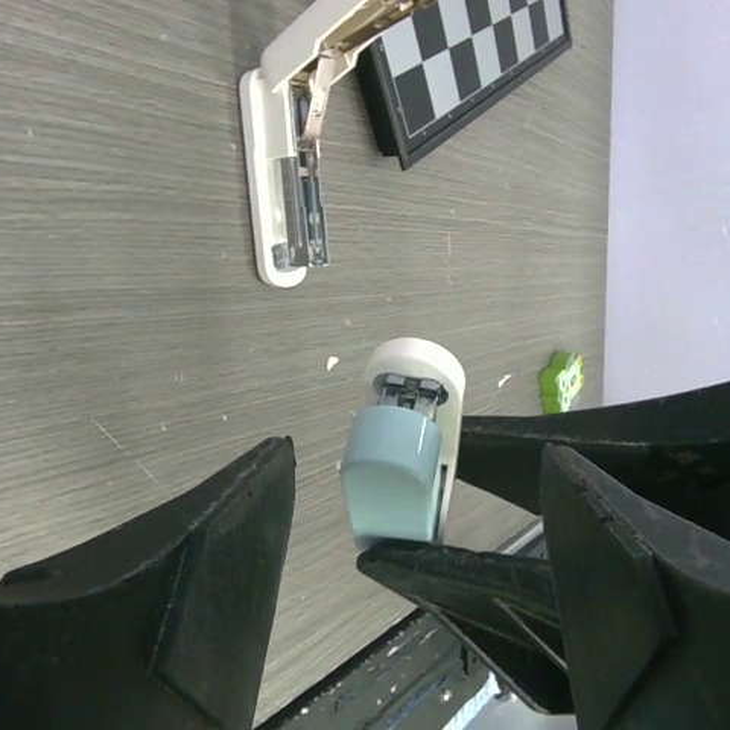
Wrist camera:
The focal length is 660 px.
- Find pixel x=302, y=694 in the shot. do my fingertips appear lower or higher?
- higher
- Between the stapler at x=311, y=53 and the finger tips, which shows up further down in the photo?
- the finger tips
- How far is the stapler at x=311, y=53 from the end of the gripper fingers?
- approximately 0.212 metres
